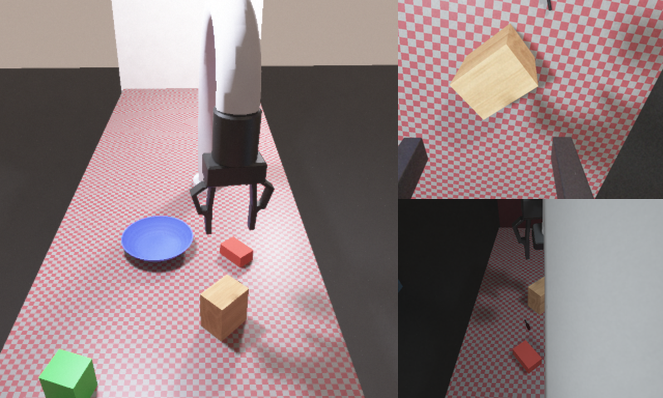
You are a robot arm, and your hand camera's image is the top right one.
Is the block located at (x=496, y=73) more than 9 centimetres from where the picture was taken?
1. No 2. Yes
-> 2.
How far does the camera sit from the spot at pixel (x=595, y=107)?
1. 34.6 centimetres 2. 9.2 centimetres 3. 17.9 centimetres 4. 4.8 centimetres
-> 1.
For this image, determine the depth of the spot at pixel (x=587, y=152).
1. 39.3 centimetres 2. 8.4 centimetres 3. 18.2 centimetres
-> 1.
If you measured from the camera, how much farther would the spot at pixel (x=518, y=172) be than the spot at pixel (x=535, y=60)?
1. 5.2 centimetres 2. 1.2 centimetres 3. 2.5 centimetres 4. 10.8 centimetres
-> 4.
Depth ordering question: the spot at pixel (x=513, y=54) in front of the spot at pixel (x=561, y=82) relative to the camera?
1. No 2. Yes
-> 2.
In this image, is the spot at pixel (x=486, y=48) over 50 centimetres away from the camera?
1. Yes 2. No
-> 2.
How far are the block located at (x=496, y=73) and the spot at pixel (x=561, y=82) from each other?
1. 6.0 centimetres 2. 8.6 centimetres 3. 12.5 centimetres
-> 3.
